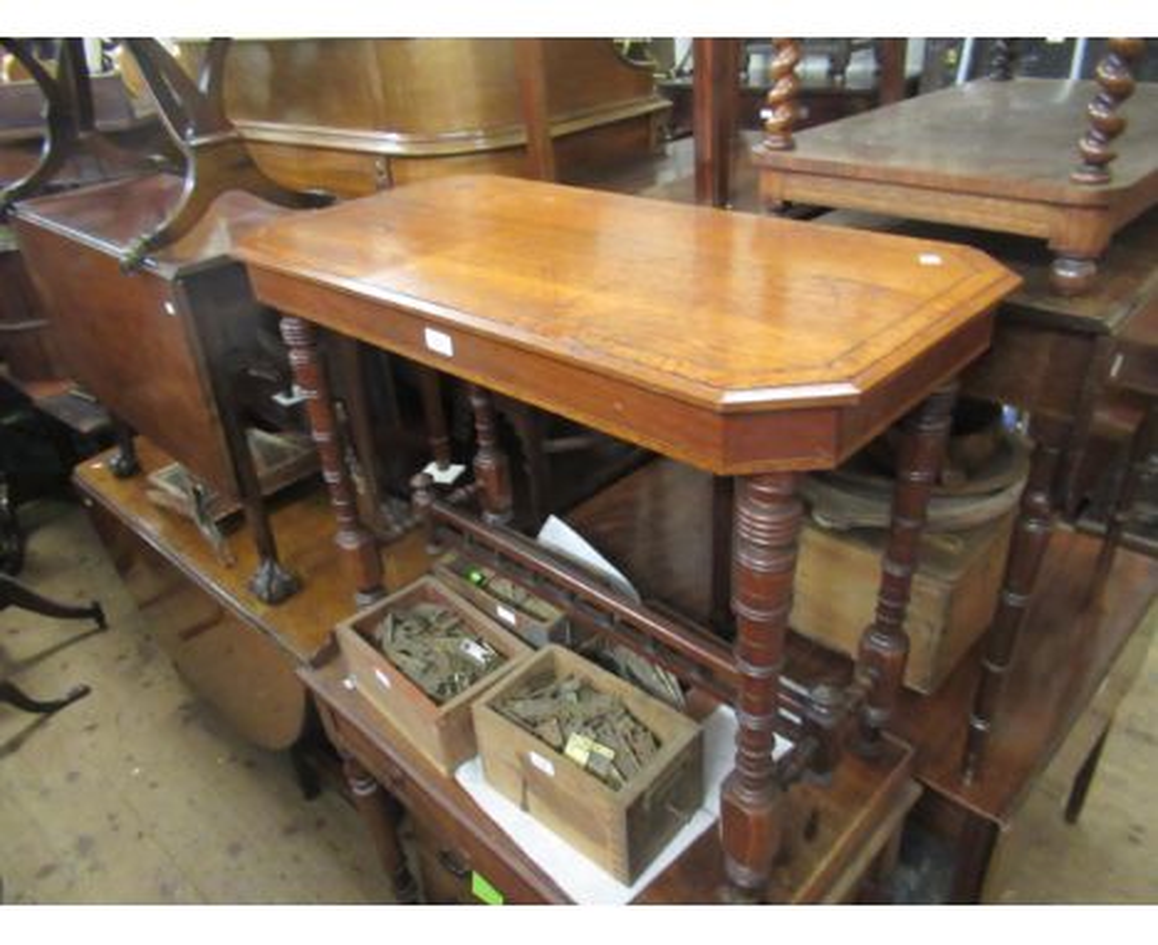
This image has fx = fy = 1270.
depth of the wooden box at 580,790 (meters) = 1.48
farther from camera (point 602,693 vs point 1154,585) = point 1154,585
camera range to point 350,72 (meters) = 2.14
camera-to-point 491,792 distance (meters) = 1.64
distance between point 350,72 and the wooden box at 580,790 (meters) = 1.30
